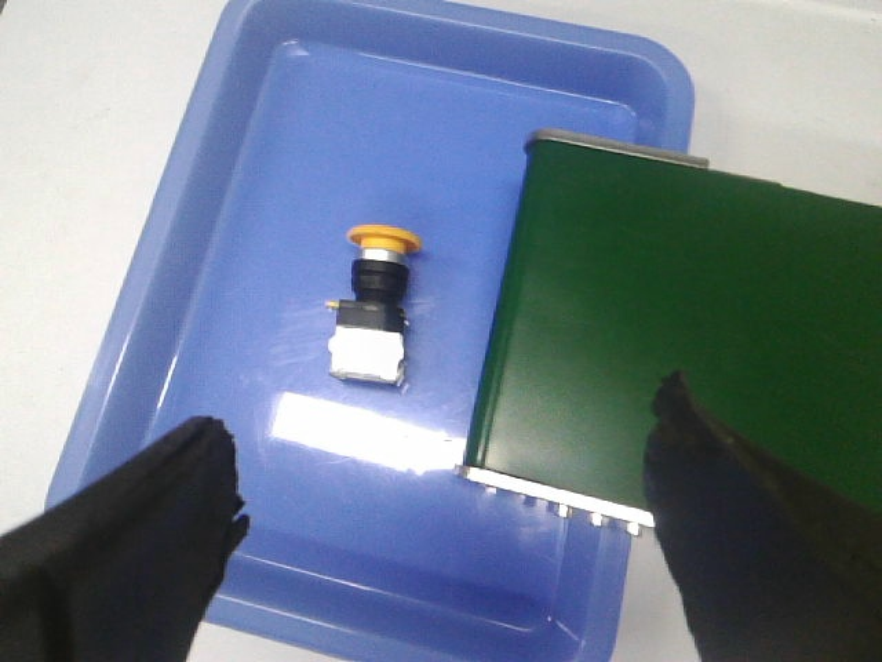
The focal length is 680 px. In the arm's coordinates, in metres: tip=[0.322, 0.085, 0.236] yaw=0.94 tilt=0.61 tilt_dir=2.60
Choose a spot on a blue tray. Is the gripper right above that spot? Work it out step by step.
Blue tray: at (338, 116)
Spot straight below the gripper: (453, 484)
Gap right in the picture ≈ -0.068 m
Gap up in the picture ≈ 0.199 m
Picture right, in the arm's axes = (cos(yaw), sin(yaw)) = (cos(0.94), sin(0.94)) = (0.590, 0.808)
Picture up, in the arm's axes = (-sin(yaw), cos(yaw)) = (-0.808, 0.590)
Move = gap right × picture right + gap up × picture up = -0.068 × (0.590, 0.808) + 0.199 × (-0.808, 0.590) = (-0.201, 0.062) m
Goal = tip + move = (0.322, 0.085) + (-0.201, 0.062) = (0.121, 0.147) m
Distance to move = √((-0.201)² + 0.062²) = 0.210 m
Lined up (within 0.02 m)? 0.210 ≥ 0.02, so no
